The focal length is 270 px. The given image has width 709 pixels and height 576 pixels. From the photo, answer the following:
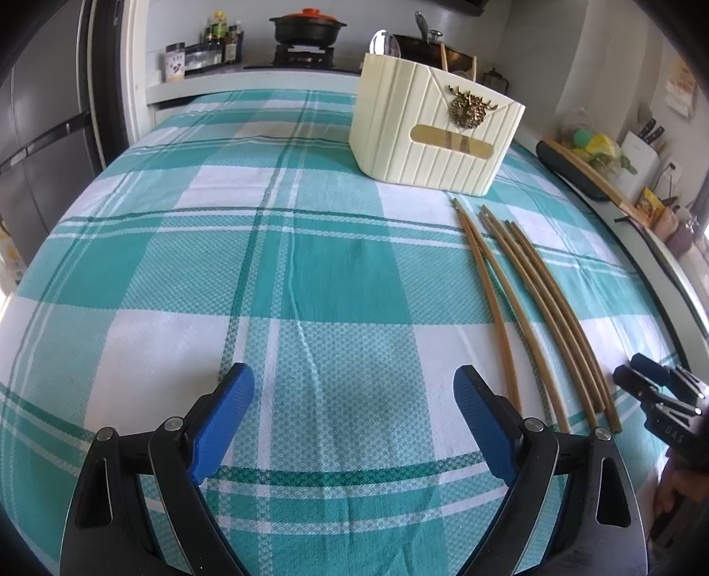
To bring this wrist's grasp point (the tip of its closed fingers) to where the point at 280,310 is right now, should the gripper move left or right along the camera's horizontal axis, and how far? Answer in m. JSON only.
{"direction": "left", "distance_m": 0.038}

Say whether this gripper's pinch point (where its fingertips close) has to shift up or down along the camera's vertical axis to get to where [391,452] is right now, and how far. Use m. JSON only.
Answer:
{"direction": "down", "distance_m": 0.035}

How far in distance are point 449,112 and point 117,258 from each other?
29.7cm

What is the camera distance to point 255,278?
0.500 feet

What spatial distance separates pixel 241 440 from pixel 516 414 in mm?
106

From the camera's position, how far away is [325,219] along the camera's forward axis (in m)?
0.198

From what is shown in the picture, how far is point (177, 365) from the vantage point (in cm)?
11.1

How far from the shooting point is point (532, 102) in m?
0.695

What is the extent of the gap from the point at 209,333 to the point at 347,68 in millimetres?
854

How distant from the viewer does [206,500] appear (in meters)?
0.076

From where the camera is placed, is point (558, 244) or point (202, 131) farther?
point (202, 131)

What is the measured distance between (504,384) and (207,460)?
15.0 cm

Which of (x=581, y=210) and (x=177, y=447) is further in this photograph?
(x=581, y=210)

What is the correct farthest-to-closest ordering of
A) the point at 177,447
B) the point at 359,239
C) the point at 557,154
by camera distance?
1. the point at 557,154
2. the point at 359,239
3. the point at 177,447

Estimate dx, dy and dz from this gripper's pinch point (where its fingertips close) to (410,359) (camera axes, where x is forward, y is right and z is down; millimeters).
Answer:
(7, 31, -1)

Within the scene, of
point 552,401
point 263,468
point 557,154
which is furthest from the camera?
point 557,154

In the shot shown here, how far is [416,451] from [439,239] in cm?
15.9

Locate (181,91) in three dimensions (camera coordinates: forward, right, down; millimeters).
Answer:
(430, -417, -493)

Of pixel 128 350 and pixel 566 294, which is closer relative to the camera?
pixel 128 350

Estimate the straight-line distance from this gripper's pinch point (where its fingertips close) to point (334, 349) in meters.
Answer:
0.012

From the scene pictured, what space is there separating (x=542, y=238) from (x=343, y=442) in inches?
11.89

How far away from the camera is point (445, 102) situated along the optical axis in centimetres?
18.9

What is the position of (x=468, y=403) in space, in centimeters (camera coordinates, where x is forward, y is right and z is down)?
(9.6, 4.6, 4.4)

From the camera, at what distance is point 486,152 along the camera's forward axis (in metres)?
0.233

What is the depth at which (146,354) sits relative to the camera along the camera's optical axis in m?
0.109

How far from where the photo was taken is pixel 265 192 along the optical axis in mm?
210

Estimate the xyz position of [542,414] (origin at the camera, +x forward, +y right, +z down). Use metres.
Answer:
(0.122, 0.113, 0.072)
